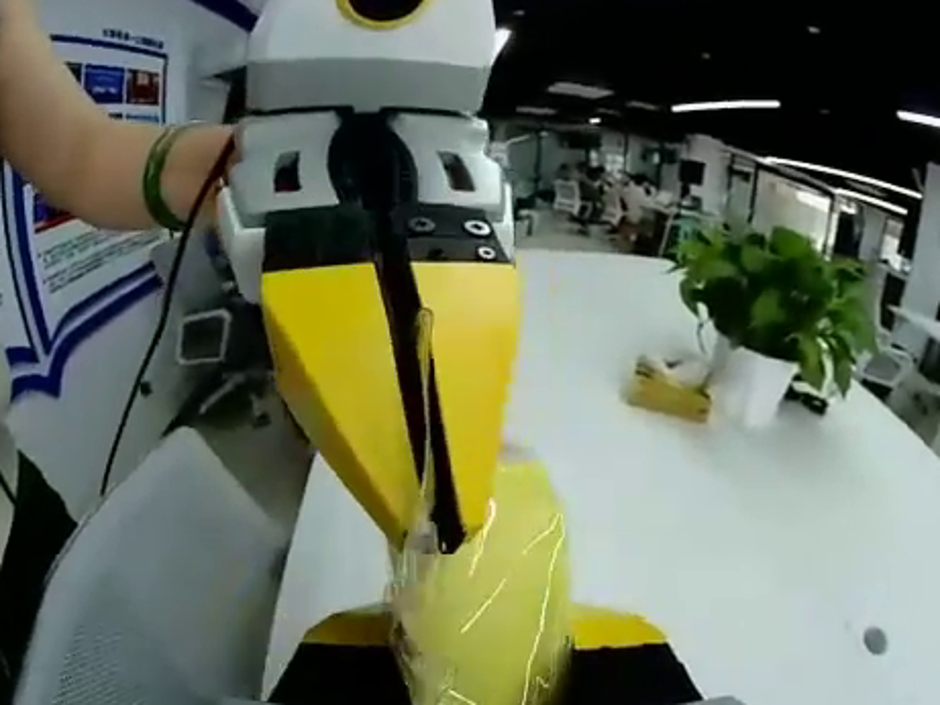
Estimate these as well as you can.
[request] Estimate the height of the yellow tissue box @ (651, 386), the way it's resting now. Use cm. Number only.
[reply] 6.1
